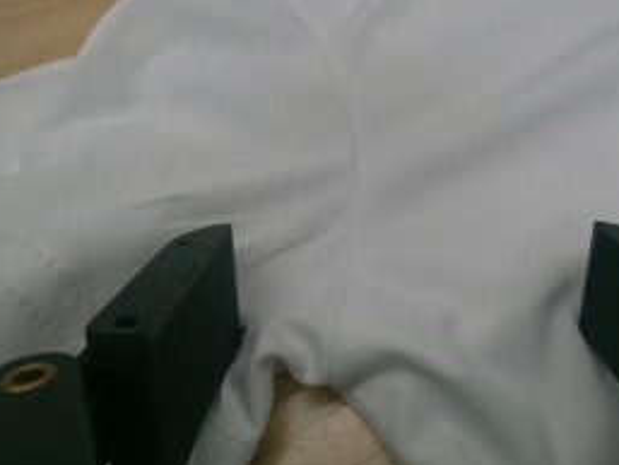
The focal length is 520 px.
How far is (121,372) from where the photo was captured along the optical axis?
0.06 meters

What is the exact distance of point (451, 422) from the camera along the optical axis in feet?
0.27

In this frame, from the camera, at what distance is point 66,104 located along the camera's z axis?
12.4 centimetres

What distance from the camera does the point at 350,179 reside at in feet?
0.36

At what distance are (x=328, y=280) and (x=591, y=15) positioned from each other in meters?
0.11

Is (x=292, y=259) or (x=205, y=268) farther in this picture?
(x=292, y=259)

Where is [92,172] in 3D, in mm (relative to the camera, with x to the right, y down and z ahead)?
(-44, -12, 111)

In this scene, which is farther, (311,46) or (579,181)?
(311,46)

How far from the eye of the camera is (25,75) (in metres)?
0.13

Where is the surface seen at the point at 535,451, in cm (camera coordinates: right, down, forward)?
(3.6, 3.4, 7.9)

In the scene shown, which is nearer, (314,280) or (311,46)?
(314,280)

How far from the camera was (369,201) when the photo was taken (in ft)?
0.35

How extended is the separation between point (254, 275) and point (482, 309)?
43 mm

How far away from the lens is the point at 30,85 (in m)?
0.13

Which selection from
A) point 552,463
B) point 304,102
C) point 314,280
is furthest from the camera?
point 304,102

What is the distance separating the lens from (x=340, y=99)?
0.12 m

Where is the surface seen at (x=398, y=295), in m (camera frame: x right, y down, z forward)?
(0.016, 0.011, 0.094)

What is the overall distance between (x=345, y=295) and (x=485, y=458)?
36 millimetres

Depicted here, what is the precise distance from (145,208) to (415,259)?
0.175 ft

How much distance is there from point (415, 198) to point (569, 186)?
32mm

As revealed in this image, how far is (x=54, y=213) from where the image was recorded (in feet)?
0.34

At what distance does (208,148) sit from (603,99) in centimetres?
9.8

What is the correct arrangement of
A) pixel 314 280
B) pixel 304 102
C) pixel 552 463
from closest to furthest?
pixel 552 463
pixel 314 280
pixel 304 102
